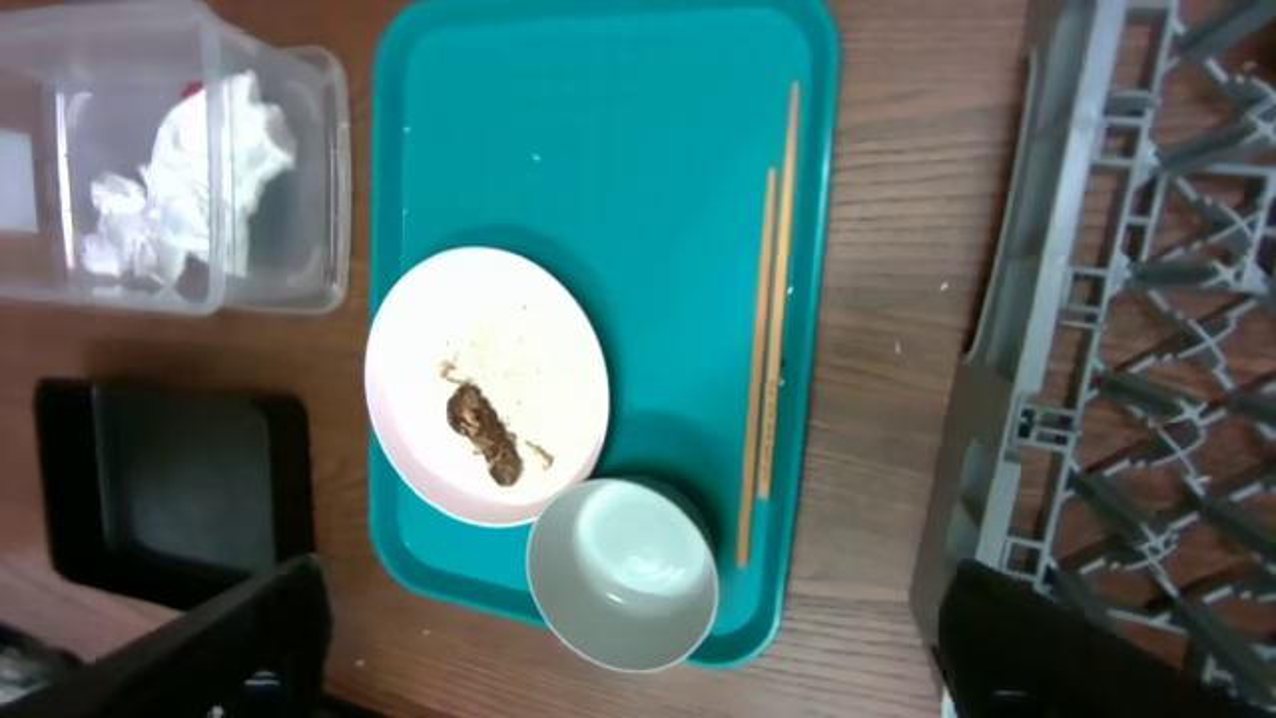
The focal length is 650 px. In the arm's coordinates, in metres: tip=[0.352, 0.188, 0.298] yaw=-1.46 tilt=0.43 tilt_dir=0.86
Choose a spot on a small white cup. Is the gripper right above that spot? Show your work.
Small white cup: pixel (623, 571)
Spot straight below the gripper: (788, 362)
Offset right in the image: about -0.103 m
Offset up in the image: about -0.145 m
Image right, in the arm's axes = (cos(yaw), sin(yaw)) = (cos(-1.46), sin(-1.46)) = (0.111, -0.994)
Image up, in the arm's axes = (-sin(yaw), cos(yaw)) = (0.994, 0.111)
Move = offset right * image right + offset up * image up = -0.103 * (0.111, -0.994) + (-0.145) * (0.994, 0.111) = (-0.156, 0.086) m
Goal = tip + move = (0.352, 0.188) + (-0.156, 0.086) = (0.196, 0.274) m
Distance to move = sqrt((-0.156)^2 + 0.086^2) = 0.178 m
Lined up (within 0.02 m)? 0.178 >= 0.02, so no
